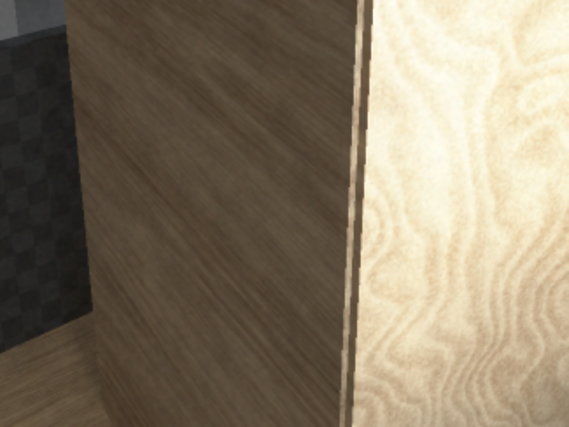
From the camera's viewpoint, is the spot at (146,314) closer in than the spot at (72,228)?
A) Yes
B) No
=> A
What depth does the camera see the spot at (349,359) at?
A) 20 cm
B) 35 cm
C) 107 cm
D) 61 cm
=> D
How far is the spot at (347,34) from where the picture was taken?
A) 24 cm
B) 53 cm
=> B
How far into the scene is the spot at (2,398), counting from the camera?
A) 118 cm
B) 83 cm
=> A
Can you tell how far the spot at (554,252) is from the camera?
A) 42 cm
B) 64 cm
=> B
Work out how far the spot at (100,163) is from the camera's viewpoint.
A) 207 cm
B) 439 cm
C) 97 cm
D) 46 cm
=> C
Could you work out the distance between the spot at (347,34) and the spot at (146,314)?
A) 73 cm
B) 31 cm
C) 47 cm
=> C
